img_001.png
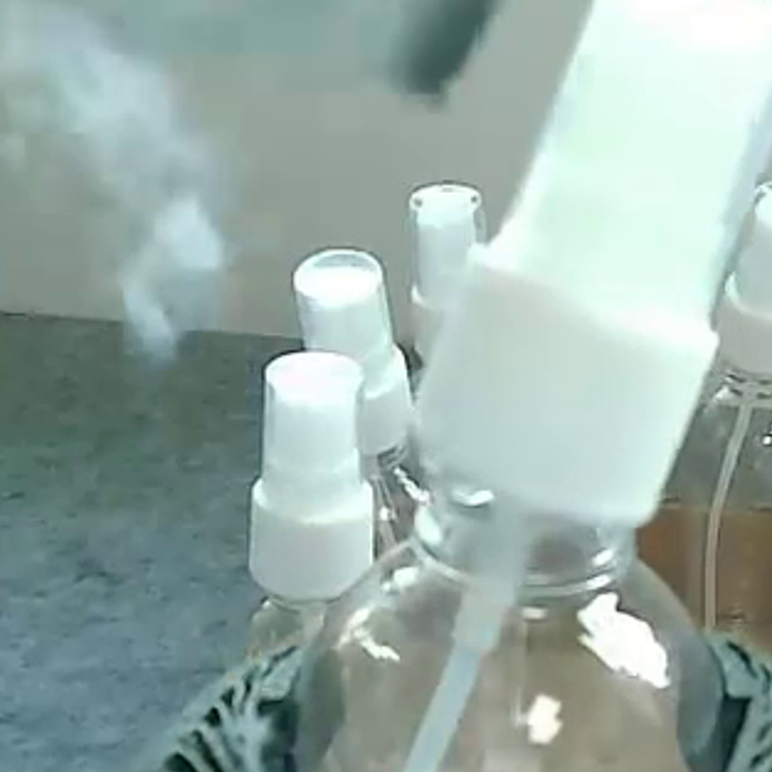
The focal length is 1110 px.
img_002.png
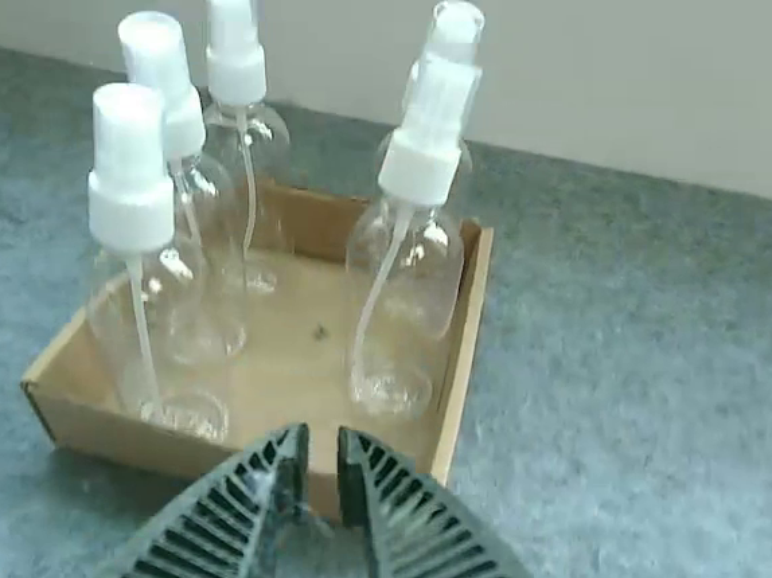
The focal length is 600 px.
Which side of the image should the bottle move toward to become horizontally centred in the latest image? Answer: right
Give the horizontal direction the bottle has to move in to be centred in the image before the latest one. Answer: left
